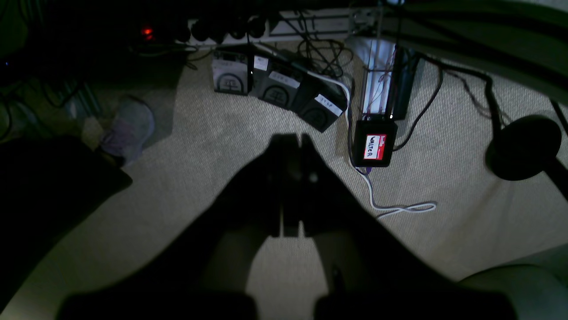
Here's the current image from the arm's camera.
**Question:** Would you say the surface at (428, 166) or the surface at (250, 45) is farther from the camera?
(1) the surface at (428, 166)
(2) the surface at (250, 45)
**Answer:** 1

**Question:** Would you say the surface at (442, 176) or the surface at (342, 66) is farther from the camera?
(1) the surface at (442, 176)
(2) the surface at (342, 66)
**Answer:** 1

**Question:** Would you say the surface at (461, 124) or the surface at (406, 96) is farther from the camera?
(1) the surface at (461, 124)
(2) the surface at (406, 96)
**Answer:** 1

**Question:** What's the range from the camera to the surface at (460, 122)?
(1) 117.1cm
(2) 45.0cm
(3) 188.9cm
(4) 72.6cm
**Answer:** 4

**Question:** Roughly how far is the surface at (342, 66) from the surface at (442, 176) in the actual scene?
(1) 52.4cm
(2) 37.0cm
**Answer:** 1

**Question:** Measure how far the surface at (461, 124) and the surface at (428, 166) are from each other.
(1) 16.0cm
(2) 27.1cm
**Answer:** 1

